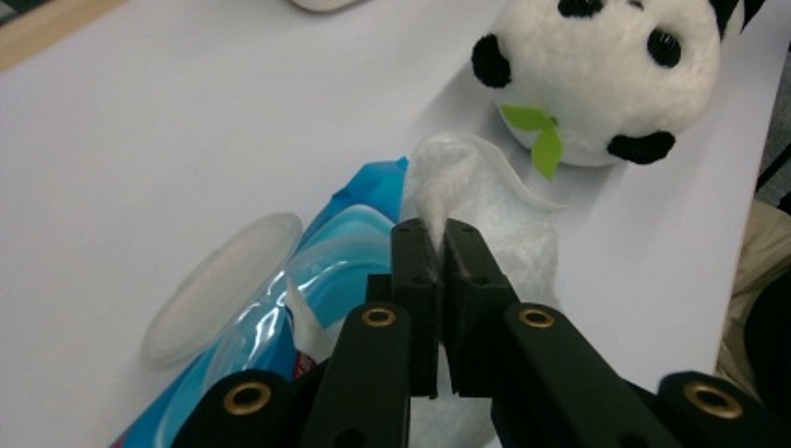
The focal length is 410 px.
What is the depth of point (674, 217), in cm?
28.3
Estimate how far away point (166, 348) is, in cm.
21.5
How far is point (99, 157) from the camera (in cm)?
27.1
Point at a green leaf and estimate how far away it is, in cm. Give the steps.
Position in the image: (547, 146)
Endpoints: (539, 171), (555, 131)
Apparent size = sqrt((555 - 539)**2 + (171 - 131)**2) = 43 px
True size ~ 2.6 cm
Depth = focal length * true size / apparent size = 410 * 2.6 / 43 = 24.8 cm
